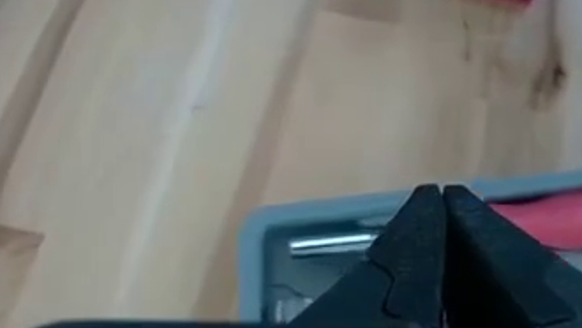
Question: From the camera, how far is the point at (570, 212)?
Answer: 22.5 centimetres.

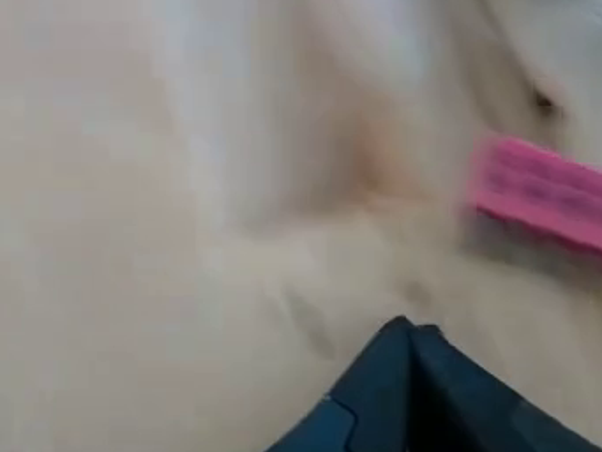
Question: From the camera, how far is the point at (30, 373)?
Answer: 10.5 centimetres.

